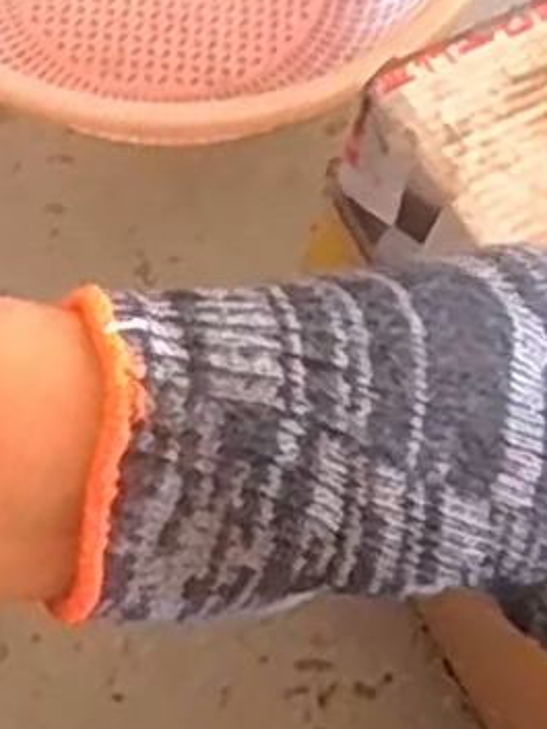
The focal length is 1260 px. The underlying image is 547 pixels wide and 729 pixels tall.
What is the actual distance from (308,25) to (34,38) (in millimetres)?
185

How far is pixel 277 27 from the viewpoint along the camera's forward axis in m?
0.84

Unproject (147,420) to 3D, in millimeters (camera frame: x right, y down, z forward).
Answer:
(-19, 8, 191)

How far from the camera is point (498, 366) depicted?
205mm

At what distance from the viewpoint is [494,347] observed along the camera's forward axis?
208 mm

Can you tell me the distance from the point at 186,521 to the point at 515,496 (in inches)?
1.99

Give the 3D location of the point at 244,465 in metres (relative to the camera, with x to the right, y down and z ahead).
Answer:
(-0.005, 0.015, 0.193)

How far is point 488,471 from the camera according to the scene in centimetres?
19.7

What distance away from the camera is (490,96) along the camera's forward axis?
488 mm

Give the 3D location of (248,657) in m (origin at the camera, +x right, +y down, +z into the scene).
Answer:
(-0.014, 0.158, 0.695)

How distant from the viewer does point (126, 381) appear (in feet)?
0.62

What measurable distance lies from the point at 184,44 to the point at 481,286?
0.66 metres

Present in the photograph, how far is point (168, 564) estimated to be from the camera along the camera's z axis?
0.21m

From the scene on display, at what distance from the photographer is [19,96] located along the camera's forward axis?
67.2 centimetres

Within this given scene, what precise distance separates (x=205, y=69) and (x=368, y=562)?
669 mm

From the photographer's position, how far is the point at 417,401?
0.647 ft
